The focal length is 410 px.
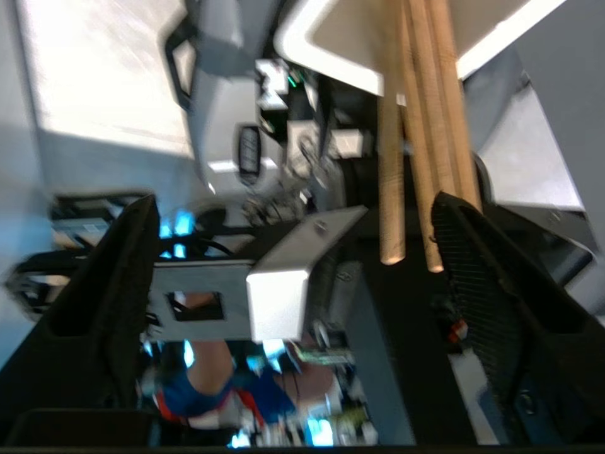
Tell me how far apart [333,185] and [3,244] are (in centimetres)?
69.9

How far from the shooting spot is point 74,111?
93.3 centimetres

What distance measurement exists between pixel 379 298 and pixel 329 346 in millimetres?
165

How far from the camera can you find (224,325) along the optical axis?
412 mm

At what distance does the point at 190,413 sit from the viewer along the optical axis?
132.8cm

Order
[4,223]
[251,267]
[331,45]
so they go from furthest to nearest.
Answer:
[4,223] → [251,267] → [331,45]

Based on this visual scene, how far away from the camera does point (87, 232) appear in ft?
4.509

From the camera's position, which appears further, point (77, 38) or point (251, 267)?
point (77, 38)

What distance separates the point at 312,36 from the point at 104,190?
1263 mm

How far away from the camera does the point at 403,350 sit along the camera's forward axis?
0.991ft

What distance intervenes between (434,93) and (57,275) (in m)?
0.335

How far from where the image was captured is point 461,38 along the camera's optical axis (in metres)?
0.159

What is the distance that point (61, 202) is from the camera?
1239 mm

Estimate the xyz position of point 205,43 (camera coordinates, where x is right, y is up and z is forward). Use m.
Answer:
(-0.126, 0.235, 0.510)

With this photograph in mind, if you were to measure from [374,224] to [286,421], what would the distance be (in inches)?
53.26

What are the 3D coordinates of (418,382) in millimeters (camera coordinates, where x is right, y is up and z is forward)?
(80, -108, 289)

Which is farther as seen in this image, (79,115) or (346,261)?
(79,115)

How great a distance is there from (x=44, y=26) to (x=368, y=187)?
0.732 m

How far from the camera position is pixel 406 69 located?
0.161 m

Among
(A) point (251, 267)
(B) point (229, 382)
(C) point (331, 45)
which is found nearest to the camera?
(C) point (331, 45)

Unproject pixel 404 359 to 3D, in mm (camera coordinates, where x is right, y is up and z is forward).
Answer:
(72, -95, 298)

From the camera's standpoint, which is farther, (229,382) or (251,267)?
(229,382)

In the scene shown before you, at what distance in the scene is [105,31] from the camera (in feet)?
2.521
